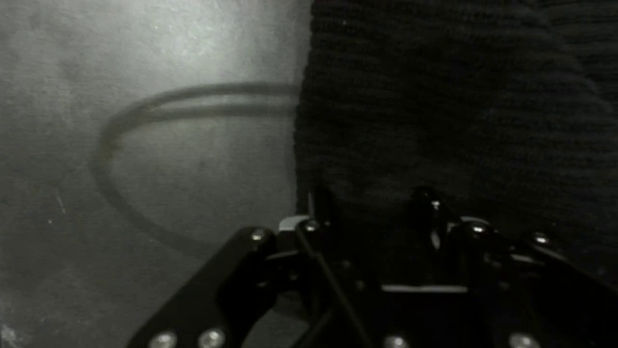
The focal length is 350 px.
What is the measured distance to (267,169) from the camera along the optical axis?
17.9 cm

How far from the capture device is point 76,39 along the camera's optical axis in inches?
6.82

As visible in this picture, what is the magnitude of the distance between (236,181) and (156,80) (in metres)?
0.063

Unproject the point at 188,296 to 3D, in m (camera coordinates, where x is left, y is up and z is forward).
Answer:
(0.031, -0.031, 0.089)

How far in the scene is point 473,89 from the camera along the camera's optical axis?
0.495 ft

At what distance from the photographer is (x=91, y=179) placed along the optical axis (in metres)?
0.193

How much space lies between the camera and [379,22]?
15.1 centimetres

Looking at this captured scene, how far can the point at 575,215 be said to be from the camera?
0.507ft

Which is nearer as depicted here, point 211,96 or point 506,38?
point 506,38

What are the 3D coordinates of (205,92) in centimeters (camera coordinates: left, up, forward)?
(5.1, 4.0, 17.2)

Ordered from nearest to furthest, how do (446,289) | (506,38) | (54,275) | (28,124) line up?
(446,289)
(506,38)
(28,124)
(54,275)

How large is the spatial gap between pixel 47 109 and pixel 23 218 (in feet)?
0.227

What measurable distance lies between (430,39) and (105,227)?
0.194 metres

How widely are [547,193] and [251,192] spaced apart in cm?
13.7

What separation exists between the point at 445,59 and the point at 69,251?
22.7 cm

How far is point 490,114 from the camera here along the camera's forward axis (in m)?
0.152

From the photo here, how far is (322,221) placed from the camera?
131 mm

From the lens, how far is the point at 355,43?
153mm

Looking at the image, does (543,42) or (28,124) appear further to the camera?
(28,124)

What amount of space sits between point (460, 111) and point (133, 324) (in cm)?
21.8

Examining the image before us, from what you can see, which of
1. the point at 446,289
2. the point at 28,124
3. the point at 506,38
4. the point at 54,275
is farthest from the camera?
the point at 54,275

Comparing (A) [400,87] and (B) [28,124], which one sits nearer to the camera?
(A) [400,87]

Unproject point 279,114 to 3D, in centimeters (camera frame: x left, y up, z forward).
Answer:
(1.5, 2.9, 17.1)
